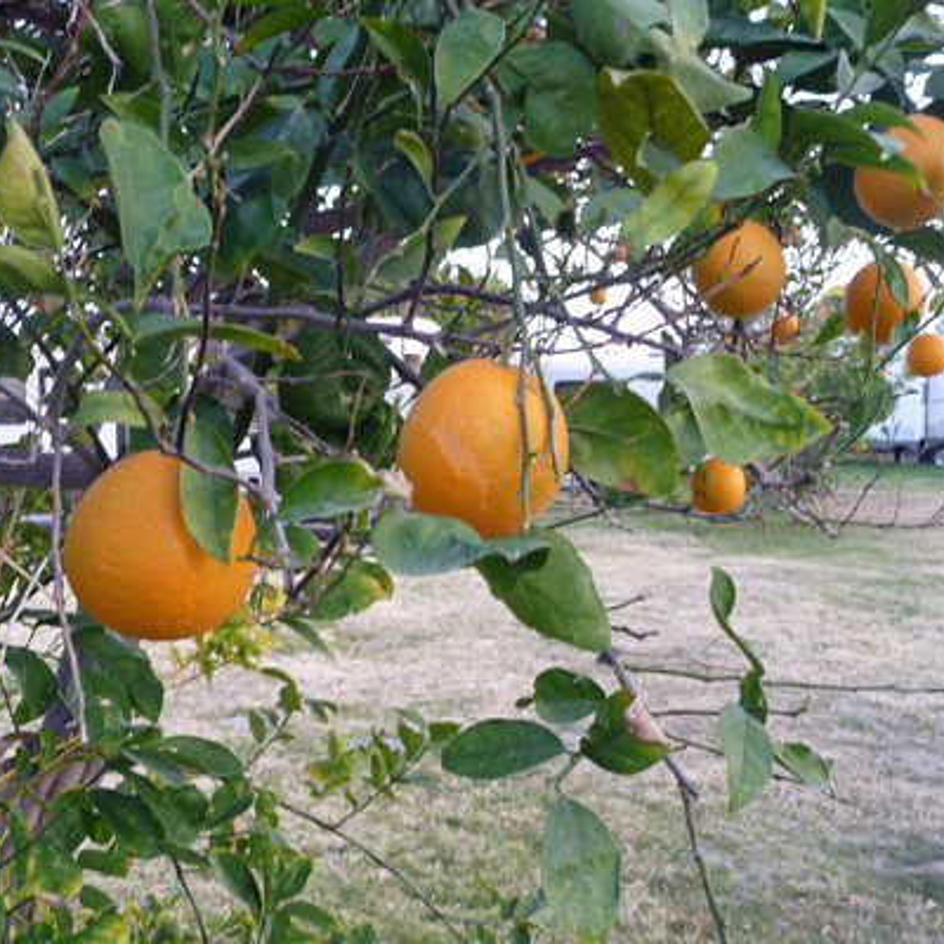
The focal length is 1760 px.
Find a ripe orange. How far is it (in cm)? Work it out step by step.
Pixel: (152, 555)
Edges: (86, 494), (225, 619)
Apparent size = √((225 − 86)² + (619 − 494)²) = 187 px
True size ≈ 8.3 cm
Depth = focal length × true size ÷ apparent size = 1760 × 8.3 ÷ 187 = 78.1 cm
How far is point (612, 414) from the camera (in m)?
0.792
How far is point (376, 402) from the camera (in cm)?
103.0
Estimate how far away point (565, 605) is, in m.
0.756
